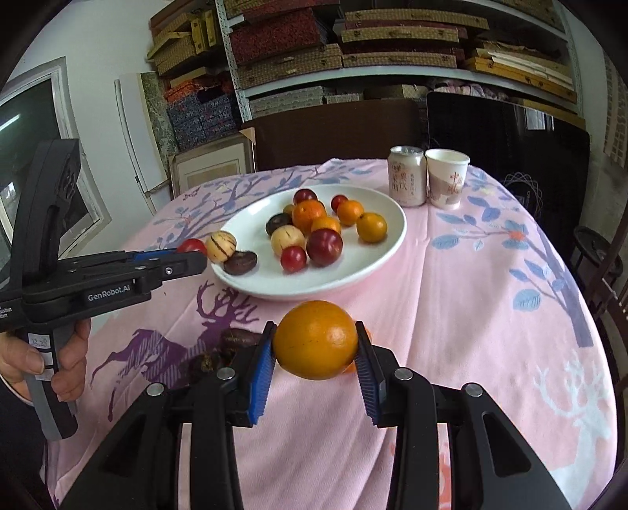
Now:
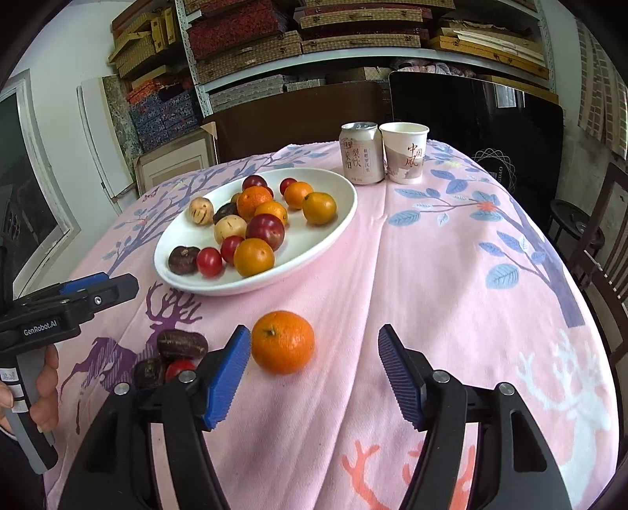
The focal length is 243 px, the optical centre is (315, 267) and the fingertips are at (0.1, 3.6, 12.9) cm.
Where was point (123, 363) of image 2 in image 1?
[169, 356]
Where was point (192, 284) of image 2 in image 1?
[249, 286]
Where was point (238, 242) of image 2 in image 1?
[298, 252]
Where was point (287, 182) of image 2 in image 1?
[339, 199]
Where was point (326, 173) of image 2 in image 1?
[375, 194]
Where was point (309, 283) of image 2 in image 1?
[362, 294]
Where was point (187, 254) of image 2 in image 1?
[243, 257]
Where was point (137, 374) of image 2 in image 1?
[193, 367]
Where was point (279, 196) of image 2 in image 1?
[330, 210]
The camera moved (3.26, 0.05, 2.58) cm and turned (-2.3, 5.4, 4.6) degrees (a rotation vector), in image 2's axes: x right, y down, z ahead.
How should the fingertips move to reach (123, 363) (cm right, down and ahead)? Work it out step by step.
Match in image 1: (169, 356)
Lens distortion: too large to triangulate
Depth by eye ≈ 17.9 cm
Right of the camera ≈ -20.3 cm
Down from the camera ≈ 10.1 cm
From the fingertips = (right, down, depth) − fingertips = (-20.3, 10.1, 17.9) − (0.1, 3.6, 12.9) = (-20.4, 6.5, 5.0) cm
Between the fingers? no
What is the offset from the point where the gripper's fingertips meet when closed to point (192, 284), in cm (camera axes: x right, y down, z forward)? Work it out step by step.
Match in image 1: (249, 286)
Lens distortion: too large to triangulate
Depth by eye ≈ 23.1 cm
Right of the camera ≈ -13.0 cm
Down from the camera ≈ 1.7 cm
From the fingertips = (right, down, depth) − fingertips = (-13.0, 1.7, 23.1) − (0.1, 3.6, 12.9) = (-13.1, -1.9, 10.2) cm
Between the fingers? no
